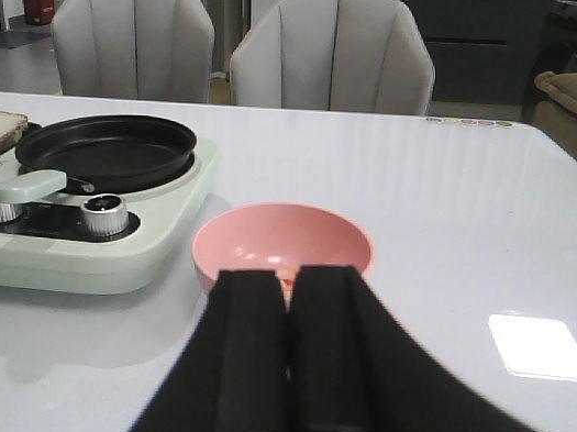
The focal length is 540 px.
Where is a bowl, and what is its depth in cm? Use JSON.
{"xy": [274, 236], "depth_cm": 44.0}
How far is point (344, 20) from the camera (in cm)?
133.4
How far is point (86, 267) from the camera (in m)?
0.374
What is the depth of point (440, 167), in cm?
70.0
